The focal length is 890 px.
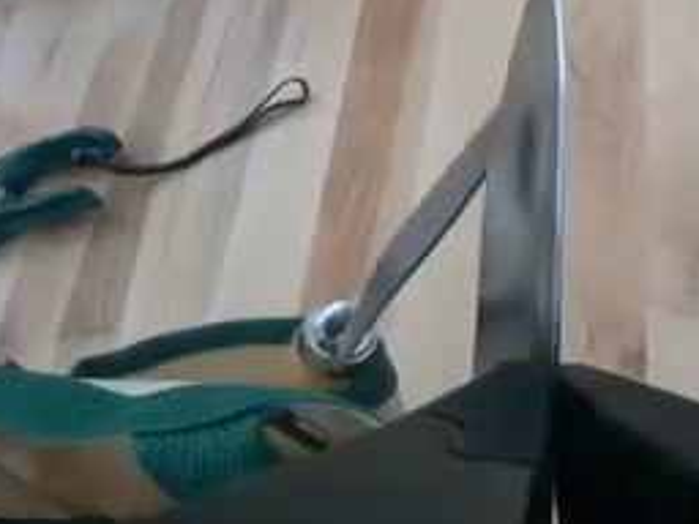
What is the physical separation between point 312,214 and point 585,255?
121mm

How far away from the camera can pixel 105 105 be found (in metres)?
0.479

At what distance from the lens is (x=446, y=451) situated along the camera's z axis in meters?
0.067

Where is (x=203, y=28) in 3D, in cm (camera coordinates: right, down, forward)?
(-7.3, -12.0, 46.5)

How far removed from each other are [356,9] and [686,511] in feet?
1.204

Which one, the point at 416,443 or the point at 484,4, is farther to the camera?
the point at 484,4

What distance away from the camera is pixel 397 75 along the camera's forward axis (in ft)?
1.205

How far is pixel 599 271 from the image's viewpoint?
0.270 meters

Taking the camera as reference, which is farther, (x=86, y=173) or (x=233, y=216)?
(x=86, y=173)

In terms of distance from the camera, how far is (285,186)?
14.63 inches

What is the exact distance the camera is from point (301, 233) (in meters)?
0.353

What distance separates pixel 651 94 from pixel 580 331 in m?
0.089

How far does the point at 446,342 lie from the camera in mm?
289

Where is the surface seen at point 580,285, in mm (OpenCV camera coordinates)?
(73, 7, 272)

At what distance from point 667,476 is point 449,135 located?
0.277 meters

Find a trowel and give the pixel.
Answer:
(528, 162)

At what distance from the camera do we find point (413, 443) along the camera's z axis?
70mm

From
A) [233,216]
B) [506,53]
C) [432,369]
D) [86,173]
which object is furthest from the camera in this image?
[86,173]
